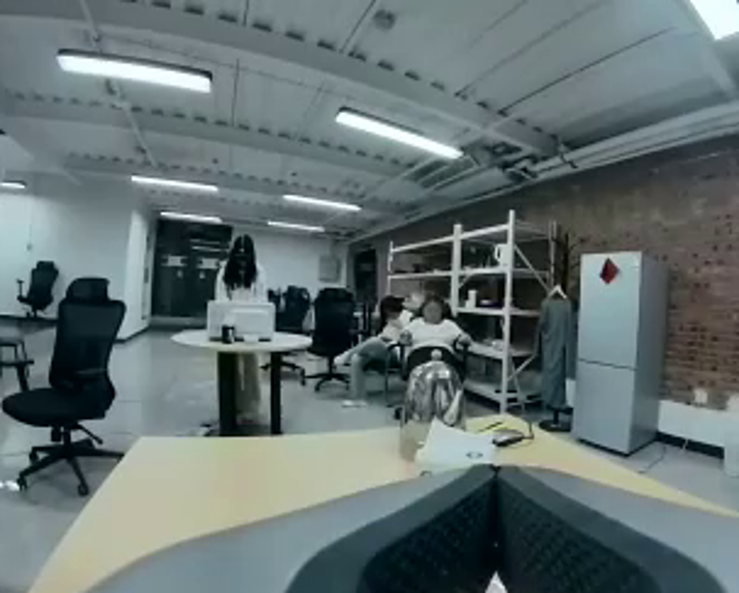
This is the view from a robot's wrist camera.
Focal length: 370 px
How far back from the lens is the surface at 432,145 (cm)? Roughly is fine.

It's roughly 311 cm from the lens.

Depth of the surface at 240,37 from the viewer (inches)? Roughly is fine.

Approximately 89 in.

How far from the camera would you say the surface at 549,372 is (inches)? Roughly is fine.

That's 109 in.

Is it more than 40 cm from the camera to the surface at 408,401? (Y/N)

Y.

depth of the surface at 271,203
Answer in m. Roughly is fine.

I'd estimate 5.75 m.

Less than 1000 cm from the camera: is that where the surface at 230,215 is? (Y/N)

Y.

